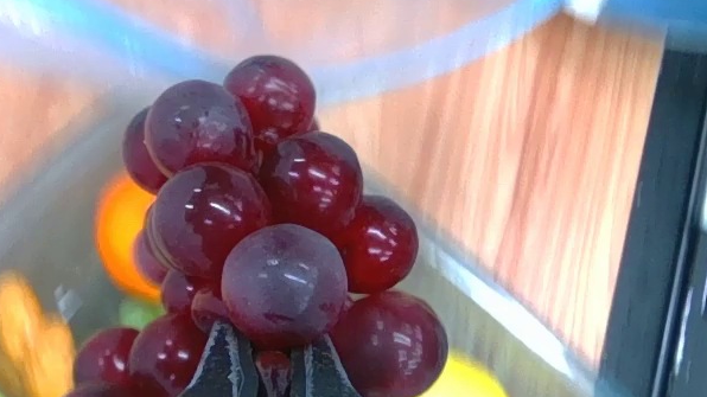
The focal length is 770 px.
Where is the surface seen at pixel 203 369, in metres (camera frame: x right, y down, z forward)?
(-0.021, 0.024, 0.106)

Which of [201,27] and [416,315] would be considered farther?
[201,27]

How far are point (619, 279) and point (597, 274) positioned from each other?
0.047ft

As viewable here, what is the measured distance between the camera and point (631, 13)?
0.447m

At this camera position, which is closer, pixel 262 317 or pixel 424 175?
pixel 262 317

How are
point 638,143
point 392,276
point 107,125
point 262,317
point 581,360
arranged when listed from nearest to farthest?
point 262,317 < point 392,276 < point 107,125 < point 581,360 < point 638,143

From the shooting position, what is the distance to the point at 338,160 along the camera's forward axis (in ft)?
0.474

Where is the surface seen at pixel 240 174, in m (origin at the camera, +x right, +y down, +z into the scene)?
(-0.021, -0.004, 0.138)

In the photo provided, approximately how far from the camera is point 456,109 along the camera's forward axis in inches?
19.03

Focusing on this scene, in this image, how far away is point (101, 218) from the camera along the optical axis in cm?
39.4

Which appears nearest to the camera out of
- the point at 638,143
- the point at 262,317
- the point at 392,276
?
the point at 262,317

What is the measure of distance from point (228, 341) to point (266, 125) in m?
0.051

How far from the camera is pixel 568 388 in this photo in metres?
0.440

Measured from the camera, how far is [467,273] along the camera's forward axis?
455mm

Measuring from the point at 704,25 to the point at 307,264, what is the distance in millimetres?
386

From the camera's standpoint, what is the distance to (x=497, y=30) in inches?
19.60

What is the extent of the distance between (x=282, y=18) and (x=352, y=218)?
37.2cm

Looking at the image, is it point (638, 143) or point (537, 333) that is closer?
point (537, 333)

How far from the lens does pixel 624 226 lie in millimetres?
467

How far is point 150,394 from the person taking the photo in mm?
127

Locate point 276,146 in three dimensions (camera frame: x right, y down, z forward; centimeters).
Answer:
(-1.5, -1.0, 15.0)

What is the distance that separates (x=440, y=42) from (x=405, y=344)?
0.383m
